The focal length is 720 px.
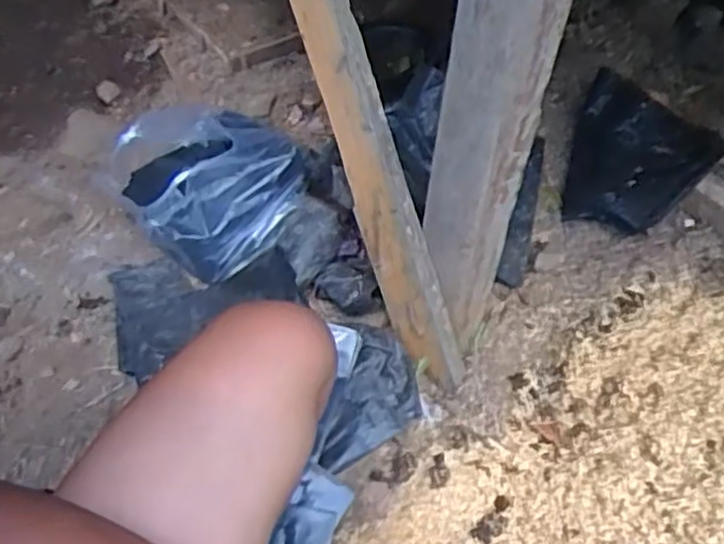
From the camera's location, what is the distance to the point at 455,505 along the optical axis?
0.821 meters

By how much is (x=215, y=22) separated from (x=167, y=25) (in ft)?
0.309

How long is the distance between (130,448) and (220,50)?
3.093ft

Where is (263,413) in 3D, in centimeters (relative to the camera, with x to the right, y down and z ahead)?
(-7.5, 10.7, 54.9)

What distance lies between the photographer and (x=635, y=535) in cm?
73.8

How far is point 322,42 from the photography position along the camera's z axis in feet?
2.695

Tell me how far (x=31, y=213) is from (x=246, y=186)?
34.5 centimetres

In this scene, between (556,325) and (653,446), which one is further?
(556,325)

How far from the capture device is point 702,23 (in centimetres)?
139.6

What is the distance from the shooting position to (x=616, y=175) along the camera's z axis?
1.046 m

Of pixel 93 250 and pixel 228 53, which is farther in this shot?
pixel 228 53

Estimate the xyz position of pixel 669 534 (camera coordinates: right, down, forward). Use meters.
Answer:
(0.306, 0.261, 0.720)

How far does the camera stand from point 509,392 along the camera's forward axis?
882mm

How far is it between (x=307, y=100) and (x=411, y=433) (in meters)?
0.617

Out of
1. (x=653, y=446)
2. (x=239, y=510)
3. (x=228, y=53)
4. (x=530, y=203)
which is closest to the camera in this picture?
(x=239, y=510)

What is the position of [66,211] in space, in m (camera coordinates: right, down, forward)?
(-0.441, -0.090, 1.081)

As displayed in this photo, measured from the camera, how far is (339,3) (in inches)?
30.89

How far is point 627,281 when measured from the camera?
0.950 metres

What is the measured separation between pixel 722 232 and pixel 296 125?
683 millimetres

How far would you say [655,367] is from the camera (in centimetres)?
84.8

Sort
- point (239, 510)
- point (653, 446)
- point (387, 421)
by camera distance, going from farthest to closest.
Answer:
point (387, 421) → point (653, 446) → point (239, 510)

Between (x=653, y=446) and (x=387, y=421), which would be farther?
(x=387, y=421)

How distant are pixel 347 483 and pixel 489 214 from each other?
36.1 centimetres
